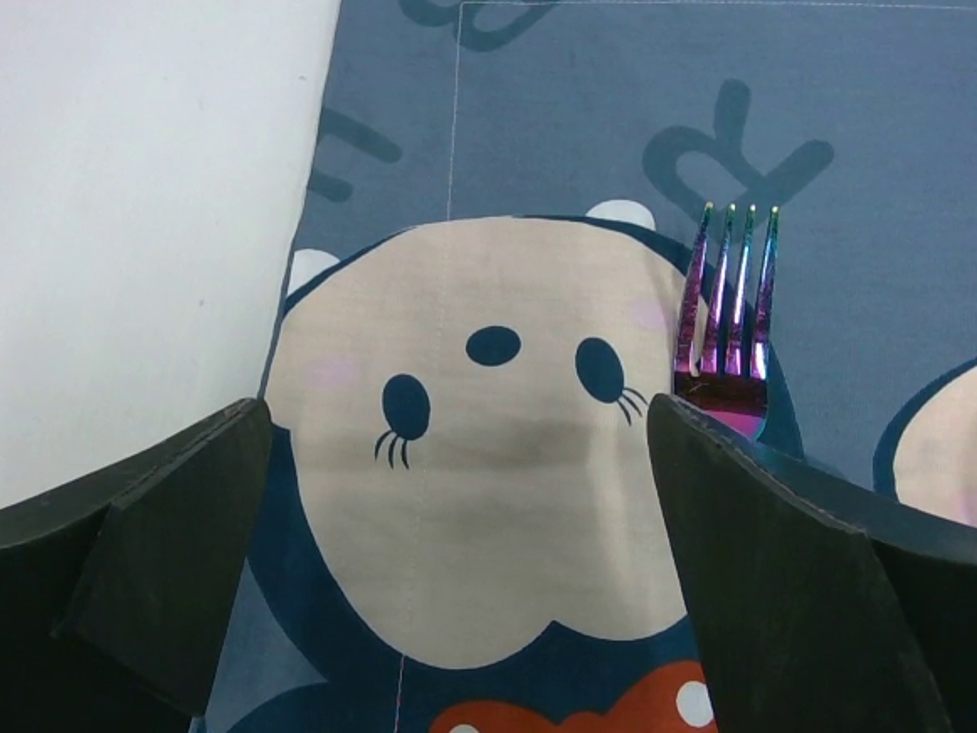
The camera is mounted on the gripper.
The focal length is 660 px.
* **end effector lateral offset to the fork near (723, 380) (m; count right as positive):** +0.075
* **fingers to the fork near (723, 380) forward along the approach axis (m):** 0.027
